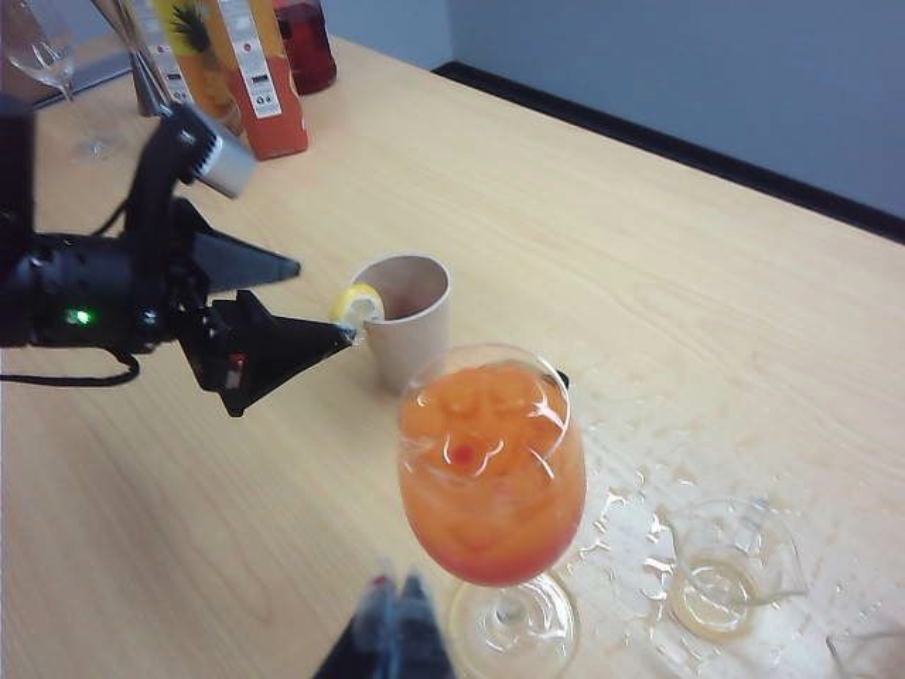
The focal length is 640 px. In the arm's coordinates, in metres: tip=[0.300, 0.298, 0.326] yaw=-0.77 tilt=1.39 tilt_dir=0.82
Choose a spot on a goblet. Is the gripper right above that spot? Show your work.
Goblet: at (491, 467)
Where the gripper would land: below the picture
Error right in the picture ≈ 0.009 m
Error up in the picture ≈ 0.095 m
Picture right, in the arm's axes = (cos(yaw), sin(yaw)) = (cos(-0.77), sin(-0.77)) = (0.718, -0.696)
Picture up, in the arm's axes = (-sin(yaw), cos(yaw)) = (0.696, 0.718)
Move = error right · picture right + error up · picture up = 0.009 · (0.718, -0.696) + 0.095 · (0.696, 0.718) = (0.073, 0.062) m
Target = tip + move = (0.300, 0.298) + (0.073, 0.062) = (0.373, 0.360) m
Distance to move = √(0.073² + 0.062²) = 0.096 m
Lined up (within 0.02 m)? 0.096 ≥ 0.02, so no
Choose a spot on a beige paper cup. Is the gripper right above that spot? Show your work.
Beige paper cup: at (410, 328)
Where the gripper would land: below the picture
Error right in the picture ≈ -0.047 m
Error up in the picture ≈ 0.277 m
Picture right, in the arm's axes = (cos(yaw), sin(yaw)) = (cos(-0.77), sin(-0.77)) = (0.718, -0.696)
Picture up, in the arm's axes = (-sin(yaw), cos(yaw)) = (0.696, 0.718)
Move = error right · picture right + error up · picture up = -0.047 · (0.718, -0.696) + 0.277 · (0.696, 0.718) = (0.159, 0.232) m
Target = tip + move = (0.300, 0.298) + (0.159, 0.232) = (0.459, 0.530) m
Distance to move = √(0.159² + 0.232²) = 0.281 m
Lined up (within 0.02 m)? 0.281 ≥ 0.02, so no
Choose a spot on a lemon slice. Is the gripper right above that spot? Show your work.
Lemon slice: at (361, 302)
Where the gripper would land: below the picture
Error right in the picture ≈ -0.080 m
Error up in the picture ≈ 0.289 m
Picture right, in the arm's axes = (cos(yaw), sin(yaw)) = (cos(-0.77), sin(-0.77)) = (0.718, -0.696)
Picture up, in the arm's axes = (-sin(yaw), cos(yaw)) = (0.696, 0.718)
Move = error right · picture right + error up · picture up = -0.080 · (0.718, -0.696) + 0.289 · (0.696, 0.718) = (0.144, 0.263) m
Target = tip + move = (0.300, 0.298) + (0.144, 0.263) = (0.444, 0.561) m
Distance to move = √(0.144² + 0.263²) = 0.300 m
Lined up (within 0.02 m)? 0.300 ≥ 0.02, so no
